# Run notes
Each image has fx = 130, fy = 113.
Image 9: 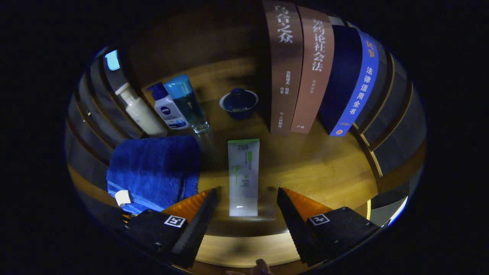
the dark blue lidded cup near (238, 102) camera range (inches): 8.5
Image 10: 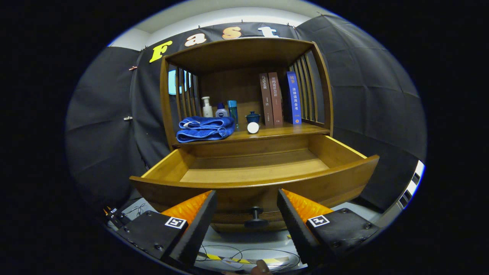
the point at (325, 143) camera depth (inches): 13.8
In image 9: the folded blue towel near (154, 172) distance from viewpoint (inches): 5.3
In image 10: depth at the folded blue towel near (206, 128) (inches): 14.5
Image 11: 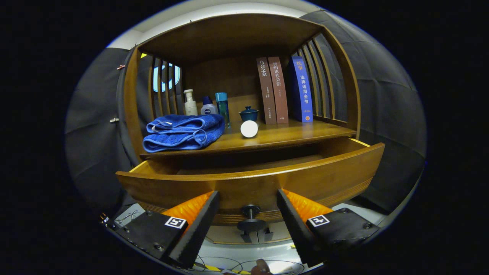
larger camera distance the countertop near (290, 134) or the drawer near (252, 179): countertop
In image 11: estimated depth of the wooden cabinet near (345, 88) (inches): 8.2
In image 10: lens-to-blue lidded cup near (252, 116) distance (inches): 22.3
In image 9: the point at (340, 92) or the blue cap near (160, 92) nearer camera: point at (340, 92)
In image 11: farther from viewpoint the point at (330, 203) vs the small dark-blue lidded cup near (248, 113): small dark-blue lidded cup near (248, 113)
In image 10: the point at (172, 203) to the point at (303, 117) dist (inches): 24.8
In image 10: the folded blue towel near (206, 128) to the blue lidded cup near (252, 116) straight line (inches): 10.4
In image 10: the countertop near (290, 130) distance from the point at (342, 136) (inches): 28.8
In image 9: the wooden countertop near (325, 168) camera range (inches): 6.9
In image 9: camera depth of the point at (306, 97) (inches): 6.0
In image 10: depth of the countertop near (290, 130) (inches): 15.4
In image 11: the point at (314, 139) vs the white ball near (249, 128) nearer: point at (314, 139)
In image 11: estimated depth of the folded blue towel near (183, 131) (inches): 8.9
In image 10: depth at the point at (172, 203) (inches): 6.6
